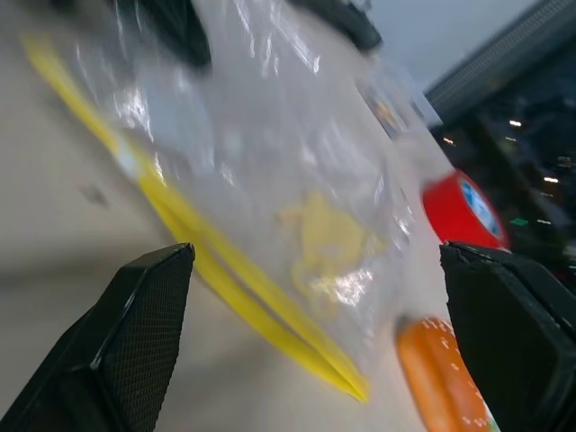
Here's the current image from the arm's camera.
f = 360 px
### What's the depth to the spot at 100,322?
6.2 cm

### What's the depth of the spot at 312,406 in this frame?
16.1 cm

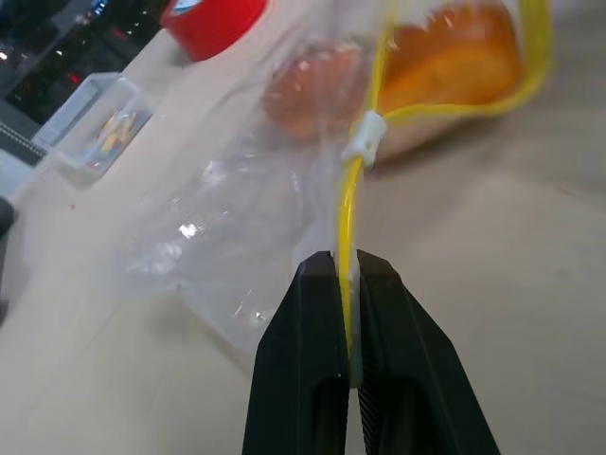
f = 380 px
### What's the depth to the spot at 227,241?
20.5 cm

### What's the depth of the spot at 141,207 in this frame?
28.0 cm

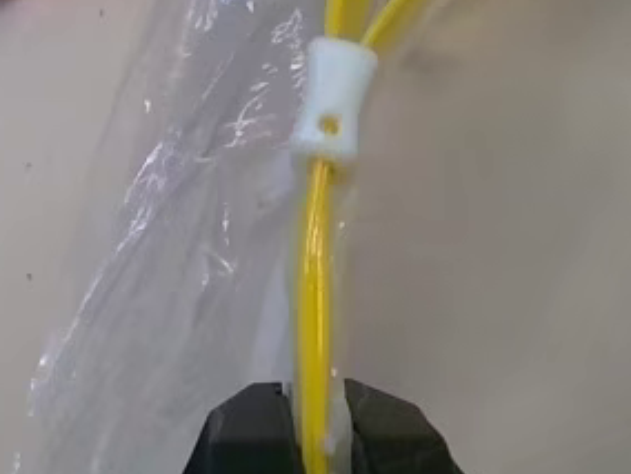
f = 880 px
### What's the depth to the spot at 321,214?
8.6 cm

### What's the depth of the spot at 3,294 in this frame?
27.9 cm

